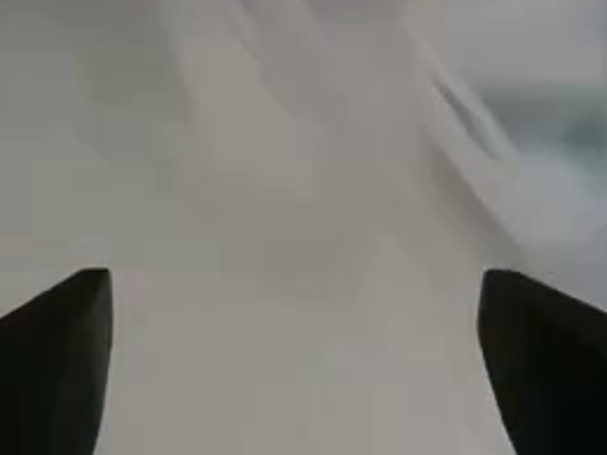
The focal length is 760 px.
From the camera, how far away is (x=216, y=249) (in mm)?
418

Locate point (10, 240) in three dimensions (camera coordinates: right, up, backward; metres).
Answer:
(-0.175, -0.008, -0.443)

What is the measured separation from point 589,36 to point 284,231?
0.686ft

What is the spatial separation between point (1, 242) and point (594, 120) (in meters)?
0.338

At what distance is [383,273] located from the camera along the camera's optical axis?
395mm

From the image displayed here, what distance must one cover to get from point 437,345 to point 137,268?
0.540ft

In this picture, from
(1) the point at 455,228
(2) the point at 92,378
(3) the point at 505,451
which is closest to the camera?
(2) the point at 92,378

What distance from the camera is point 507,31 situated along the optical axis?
46.5 cm

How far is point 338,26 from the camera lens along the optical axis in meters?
0.509

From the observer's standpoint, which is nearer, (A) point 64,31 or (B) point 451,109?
(B) point 451,109

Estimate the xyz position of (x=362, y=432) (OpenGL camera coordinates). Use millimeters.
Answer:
(25, -89, -344)

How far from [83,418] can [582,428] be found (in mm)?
56

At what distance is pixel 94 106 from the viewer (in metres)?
0.500

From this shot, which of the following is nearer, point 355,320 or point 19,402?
point 19,402

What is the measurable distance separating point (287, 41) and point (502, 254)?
0.691 feet

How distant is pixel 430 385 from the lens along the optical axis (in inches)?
13.91

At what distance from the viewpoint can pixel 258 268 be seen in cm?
40.7

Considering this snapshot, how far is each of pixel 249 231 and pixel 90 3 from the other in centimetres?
26.3

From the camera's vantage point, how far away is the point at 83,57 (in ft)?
1.742

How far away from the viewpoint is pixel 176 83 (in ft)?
1.646

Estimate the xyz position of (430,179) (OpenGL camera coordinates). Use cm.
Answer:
(6.8, 2.7, -42.6)

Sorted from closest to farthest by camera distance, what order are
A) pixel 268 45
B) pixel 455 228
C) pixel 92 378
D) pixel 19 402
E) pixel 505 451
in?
pixel 19 402
pixel 92 378
pixel 505 451
pixel 455 228
pixel 268 45

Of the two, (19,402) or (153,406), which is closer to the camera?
(19,402)
